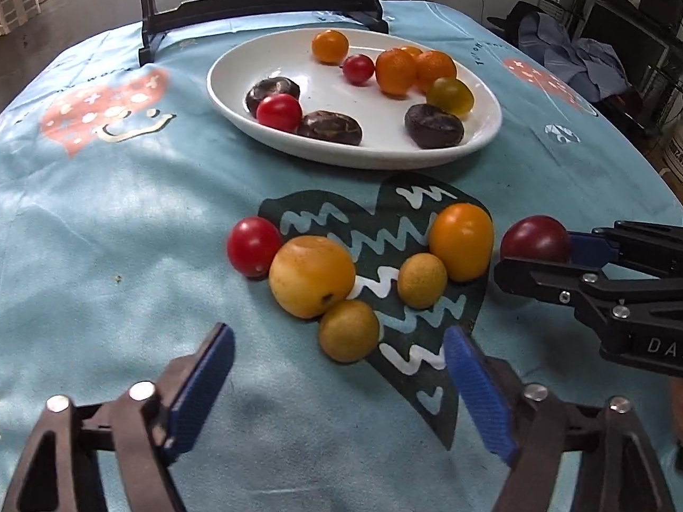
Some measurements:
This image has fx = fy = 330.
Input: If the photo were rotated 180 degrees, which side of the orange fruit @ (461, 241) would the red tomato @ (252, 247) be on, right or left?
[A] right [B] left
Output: [A] right
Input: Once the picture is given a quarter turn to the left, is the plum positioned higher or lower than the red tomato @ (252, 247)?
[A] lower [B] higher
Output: [B] higher
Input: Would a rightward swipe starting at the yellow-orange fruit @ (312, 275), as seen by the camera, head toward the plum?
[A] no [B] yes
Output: [B] yes
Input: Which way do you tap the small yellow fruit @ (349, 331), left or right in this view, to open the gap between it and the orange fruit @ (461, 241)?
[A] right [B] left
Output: [B] left
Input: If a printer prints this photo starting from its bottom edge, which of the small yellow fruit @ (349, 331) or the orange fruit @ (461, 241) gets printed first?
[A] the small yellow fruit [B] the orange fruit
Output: [A] the small yellow fruit
